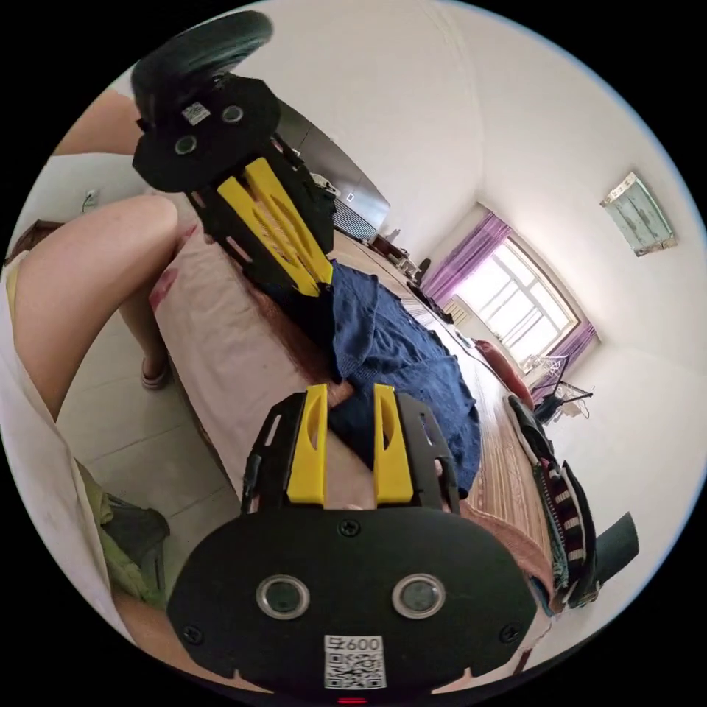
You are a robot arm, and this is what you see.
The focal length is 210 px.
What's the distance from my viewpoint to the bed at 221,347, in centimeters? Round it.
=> The bed at 221,347 appears at a camera distance of 29 centimeters.
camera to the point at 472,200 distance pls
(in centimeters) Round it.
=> The point at 472,200 lies at roughly 409 centimeters from the camera.
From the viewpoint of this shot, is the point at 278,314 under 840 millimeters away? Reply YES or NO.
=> YES
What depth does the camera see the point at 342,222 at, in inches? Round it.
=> The camera sees the point at 342,222 at a depth of 93 inches.
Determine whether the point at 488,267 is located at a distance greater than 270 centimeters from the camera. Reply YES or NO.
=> YES
